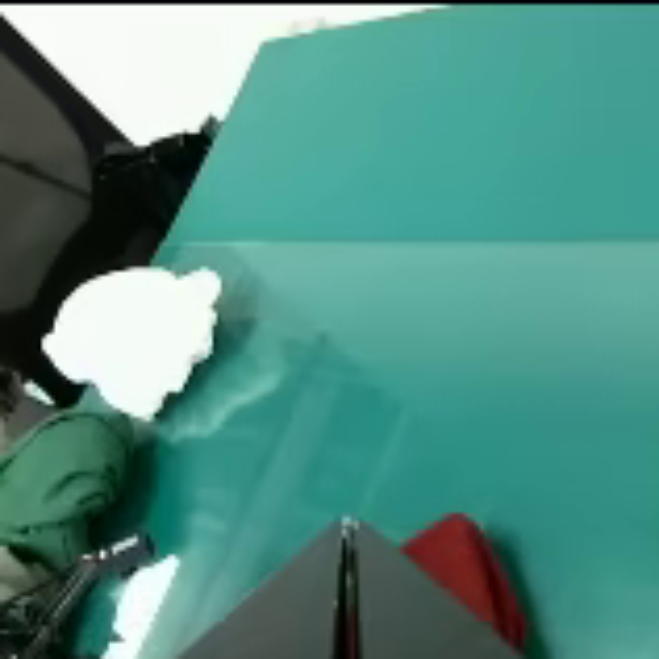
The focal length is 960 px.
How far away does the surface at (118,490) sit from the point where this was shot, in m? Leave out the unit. 0.949
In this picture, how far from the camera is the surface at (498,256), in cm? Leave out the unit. 86.2
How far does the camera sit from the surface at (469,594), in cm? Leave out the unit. 64.4
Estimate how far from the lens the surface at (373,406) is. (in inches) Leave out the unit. 33.3
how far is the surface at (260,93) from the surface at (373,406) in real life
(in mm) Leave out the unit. 559
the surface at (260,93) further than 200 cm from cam No.
